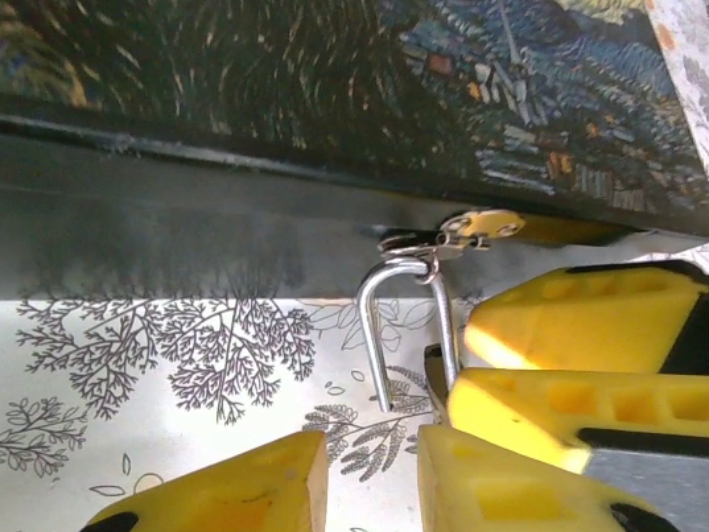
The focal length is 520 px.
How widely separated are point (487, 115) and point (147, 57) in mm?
72

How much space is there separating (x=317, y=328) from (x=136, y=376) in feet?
0.192

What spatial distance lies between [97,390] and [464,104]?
0.369 feet

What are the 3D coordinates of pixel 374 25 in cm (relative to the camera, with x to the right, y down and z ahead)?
(0.4, -4.7, 10.0)

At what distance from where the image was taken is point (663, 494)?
9.5 centimetres

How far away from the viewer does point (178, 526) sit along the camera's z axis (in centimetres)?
6.3

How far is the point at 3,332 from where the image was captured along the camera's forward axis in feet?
0.405

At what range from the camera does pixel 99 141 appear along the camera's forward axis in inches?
2.53

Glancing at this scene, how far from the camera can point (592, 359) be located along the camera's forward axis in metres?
0.151

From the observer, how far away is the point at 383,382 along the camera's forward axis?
17.4 centimetres

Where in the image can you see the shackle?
(371, 329)

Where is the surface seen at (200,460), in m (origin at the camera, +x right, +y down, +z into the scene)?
(-0.042, 0.052, 0.139)

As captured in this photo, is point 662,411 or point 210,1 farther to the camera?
point 662,411

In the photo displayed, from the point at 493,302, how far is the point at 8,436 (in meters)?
0.131

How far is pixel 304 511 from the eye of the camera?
2.80 inches

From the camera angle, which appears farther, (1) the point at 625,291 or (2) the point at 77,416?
(1) the point at 625,291

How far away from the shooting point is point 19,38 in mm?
61

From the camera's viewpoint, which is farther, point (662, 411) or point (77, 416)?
point (77, 416)
